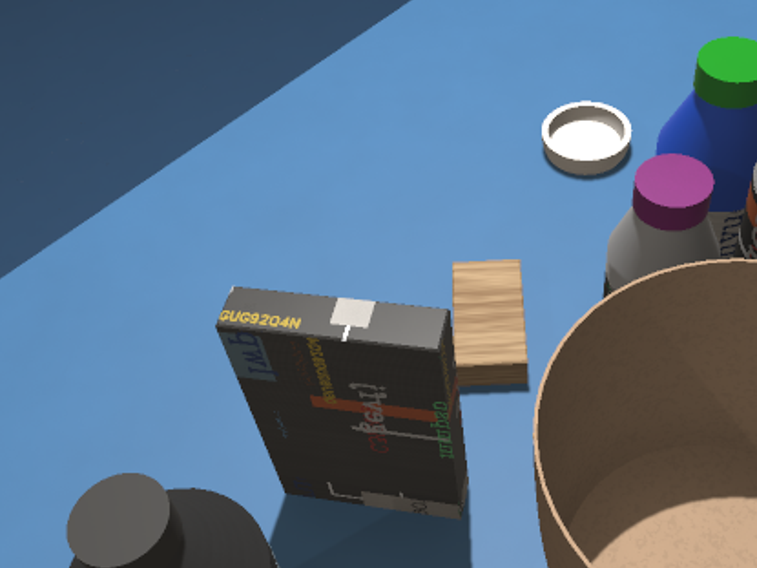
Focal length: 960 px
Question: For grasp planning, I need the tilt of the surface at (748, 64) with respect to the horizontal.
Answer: 0 degrees.

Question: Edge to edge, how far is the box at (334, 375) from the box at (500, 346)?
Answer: 5.1 centimeters.

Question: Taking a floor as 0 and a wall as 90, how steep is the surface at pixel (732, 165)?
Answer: 65 degrees.

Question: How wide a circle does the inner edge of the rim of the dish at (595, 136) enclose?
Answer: 4.5 centimeters.

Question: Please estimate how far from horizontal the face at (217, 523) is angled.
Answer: 54 degrees.

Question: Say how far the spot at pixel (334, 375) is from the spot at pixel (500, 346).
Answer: 13.0 centimeters.

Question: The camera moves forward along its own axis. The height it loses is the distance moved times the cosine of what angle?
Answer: 41 degrees.

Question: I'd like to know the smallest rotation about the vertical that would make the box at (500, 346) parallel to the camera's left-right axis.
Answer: 88 degrees.

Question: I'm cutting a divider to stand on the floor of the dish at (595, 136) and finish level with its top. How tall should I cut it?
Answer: 1.0 centimeters.

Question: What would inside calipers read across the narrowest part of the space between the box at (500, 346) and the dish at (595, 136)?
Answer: 8.6 centimeters.

